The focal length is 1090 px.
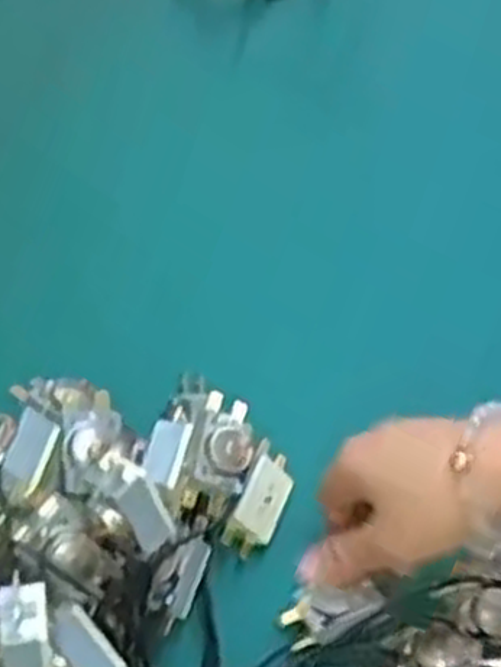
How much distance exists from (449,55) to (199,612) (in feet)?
1.383

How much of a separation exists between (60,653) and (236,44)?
1.398ft

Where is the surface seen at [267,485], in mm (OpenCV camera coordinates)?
(8, 76, 538)

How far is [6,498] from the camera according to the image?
1.457ft

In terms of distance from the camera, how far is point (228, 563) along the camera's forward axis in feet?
1.782

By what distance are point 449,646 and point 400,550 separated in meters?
0.081

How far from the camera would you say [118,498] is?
1.422 ft

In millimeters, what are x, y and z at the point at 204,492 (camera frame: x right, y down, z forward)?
(-22, 78, 531)

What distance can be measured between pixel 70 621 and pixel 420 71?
0.461 m

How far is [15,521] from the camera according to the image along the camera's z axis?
44.2cm

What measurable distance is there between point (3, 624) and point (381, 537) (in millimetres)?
160

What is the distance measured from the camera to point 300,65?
73.2cm

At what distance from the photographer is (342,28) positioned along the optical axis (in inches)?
29.25

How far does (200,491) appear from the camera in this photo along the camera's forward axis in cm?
52.9

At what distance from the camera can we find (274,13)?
0.725m

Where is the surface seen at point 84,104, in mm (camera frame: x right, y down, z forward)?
(-106, -146, 724)

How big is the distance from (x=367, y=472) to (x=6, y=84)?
1.242ft

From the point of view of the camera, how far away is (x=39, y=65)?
71.2 centimetres
